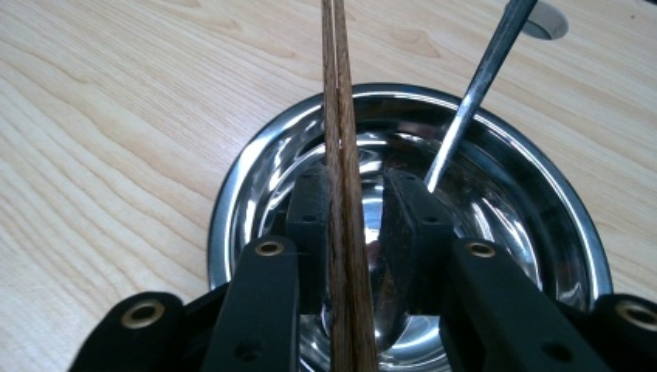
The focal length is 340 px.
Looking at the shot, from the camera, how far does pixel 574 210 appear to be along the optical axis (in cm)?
12.7

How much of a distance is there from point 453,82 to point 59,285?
0.246 meters

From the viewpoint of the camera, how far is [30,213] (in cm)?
16.3

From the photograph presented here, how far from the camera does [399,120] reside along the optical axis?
153 mm

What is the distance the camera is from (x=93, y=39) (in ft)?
0.720

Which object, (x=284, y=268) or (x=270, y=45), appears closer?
(x=284, y=268)

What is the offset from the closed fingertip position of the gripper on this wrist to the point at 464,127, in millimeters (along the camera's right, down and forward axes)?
(50, -31, 32)

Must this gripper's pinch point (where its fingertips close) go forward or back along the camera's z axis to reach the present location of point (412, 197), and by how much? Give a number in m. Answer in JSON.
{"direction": "back", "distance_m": 0.028}

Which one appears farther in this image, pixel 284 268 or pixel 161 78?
pixel 161 78

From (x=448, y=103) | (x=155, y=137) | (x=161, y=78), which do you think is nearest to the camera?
(x=448, y=103)

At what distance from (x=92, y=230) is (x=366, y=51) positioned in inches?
7.66

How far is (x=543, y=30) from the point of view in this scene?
263 mm

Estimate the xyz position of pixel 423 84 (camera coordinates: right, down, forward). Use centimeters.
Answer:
(6.4, -6.7, 22.3)

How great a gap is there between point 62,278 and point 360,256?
0.143m

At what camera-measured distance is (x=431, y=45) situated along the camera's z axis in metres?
0.241

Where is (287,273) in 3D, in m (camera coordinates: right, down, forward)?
(-0.008, 0.016, 0.063)

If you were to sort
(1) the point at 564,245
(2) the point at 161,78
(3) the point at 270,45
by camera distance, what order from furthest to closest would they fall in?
1. (3) the point at 270,45
2. (2) the point at 161,78
3. (1) the point at 564,245

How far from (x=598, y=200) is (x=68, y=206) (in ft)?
0.934

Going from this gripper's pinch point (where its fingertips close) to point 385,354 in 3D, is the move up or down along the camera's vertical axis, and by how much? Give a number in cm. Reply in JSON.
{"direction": "down", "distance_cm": 5.8}

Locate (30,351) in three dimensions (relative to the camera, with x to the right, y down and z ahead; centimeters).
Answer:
(-12.1, 6.8, 13.7)

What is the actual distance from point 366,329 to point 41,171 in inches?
7.39

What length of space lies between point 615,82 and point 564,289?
19.9cm

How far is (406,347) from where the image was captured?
0.131m

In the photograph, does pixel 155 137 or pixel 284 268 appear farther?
pixel 155 137

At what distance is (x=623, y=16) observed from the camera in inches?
10.84

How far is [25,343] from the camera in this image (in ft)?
0.453

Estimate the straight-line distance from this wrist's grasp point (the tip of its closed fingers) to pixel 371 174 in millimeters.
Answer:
61
